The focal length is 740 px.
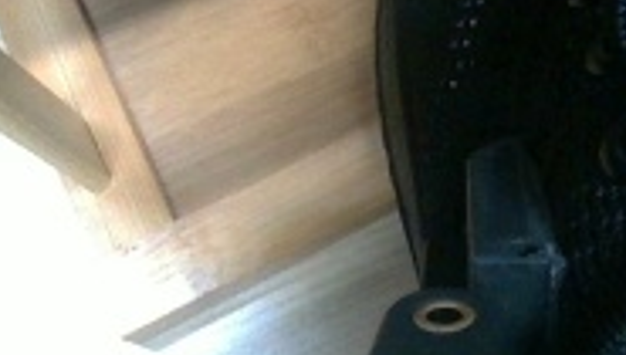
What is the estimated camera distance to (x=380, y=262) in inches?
7.09

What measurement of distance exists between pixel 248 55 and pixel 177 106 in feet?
0.073

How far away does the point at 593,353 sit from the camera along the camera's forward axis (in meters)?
0.074

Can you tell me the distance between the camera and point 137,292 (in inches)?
7.08

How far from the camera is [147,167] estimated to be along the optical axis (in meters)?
0.189

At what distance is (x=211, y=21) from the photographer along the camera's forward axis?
0.673 feet

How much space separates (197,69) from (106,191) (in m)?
0.038

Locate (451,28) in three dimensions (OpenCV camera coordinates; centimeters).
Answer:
(2.2, -2.4, 11.5)

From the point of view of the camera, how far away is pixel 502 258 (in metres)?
0.079

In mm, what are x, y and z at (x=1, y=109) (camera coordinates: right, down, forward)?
(-54, -12, 146)

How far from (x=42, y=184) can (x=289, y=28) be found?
0.073 meters

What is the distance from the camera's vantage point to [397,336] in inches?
2.82

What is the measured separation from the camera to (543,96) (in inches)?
3.83

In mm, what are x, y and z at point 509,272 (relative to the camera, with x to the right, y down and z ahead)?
(22, 10, 78)

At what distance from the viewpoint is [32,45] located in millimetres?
207

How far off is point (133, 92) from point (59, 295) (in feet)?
0.173

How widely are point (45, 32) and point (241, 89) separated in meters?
0.053
